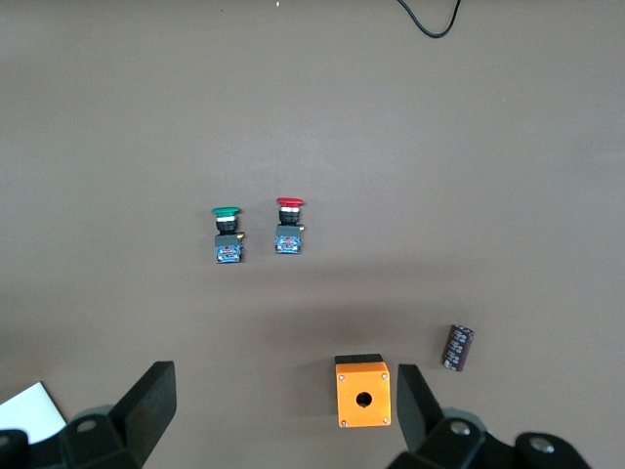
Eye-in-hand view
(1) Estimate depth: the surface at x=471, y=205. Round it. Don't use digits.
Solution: twenty-two inches
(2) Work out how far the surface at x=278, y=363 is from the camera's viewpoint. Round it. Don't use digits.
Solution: twenty-three inches
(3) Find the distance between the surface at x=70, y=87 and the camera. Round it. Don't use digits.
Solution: twenty-one inches
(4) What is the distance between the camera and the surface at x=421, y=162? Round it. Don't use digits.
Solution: twenty-two inches
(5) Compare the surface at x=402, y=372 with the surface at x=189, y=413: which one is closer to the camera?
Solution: the surface at x=402, y=372
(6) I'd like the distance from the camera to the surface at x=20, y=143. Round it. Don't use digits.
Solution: twenty-two inches
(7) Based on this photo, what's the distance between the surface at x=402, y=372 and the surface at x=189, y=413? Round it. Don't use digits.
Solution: twenty-one inches
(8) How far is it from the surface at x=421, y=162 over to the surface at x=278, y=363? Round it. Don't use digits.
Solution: fifteen inches
